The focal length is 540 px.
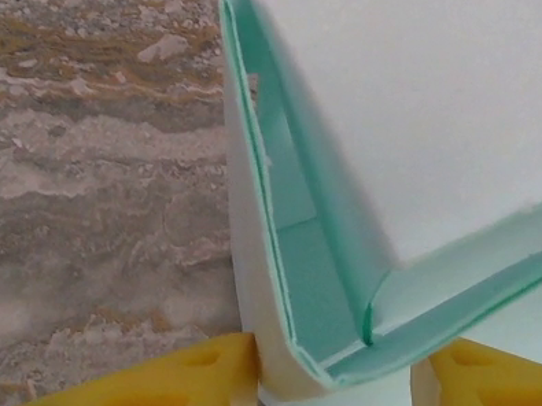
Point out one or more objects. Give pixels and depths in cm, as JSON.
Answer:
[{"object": "paper box", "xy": [496, 77], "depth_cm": 7.4}]

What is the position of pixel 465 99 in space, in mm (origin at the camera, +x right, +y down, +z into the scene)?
(27, -14, 72)

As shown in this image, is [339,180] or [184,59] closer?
[339,180]

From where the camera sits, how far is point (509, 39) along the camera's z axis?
0.253 ft

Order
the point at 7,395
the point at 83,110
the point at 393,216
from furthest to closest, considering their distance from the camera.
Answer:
the point at 83,110 > the point at 7,395 > the point at 393,216

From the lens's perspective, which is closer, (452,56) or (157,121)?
(452,56)

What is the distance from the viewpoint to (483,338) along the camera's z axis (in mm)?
156

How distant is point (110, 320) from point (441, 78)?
0.371 ft

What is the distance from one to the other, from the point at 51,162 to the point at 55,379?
0.06 metres

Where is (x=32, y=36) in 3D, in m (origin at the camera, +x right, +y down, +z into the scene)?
(-0.076, -0.054, 0.176)

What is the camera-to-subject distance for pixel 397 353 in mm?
73

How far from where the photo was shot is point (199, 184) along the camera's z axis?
0.541ft

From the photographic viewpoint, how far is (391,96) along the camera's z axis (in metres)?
0.07

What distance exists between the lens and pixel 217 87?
0.18 m

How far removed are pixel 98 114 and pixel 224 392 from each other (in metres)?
0.12

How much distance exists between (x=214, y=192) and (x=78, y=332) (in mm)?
52

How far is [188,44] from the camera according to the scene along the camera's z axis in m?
0.18

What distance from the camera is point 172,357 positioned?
0.08 meters
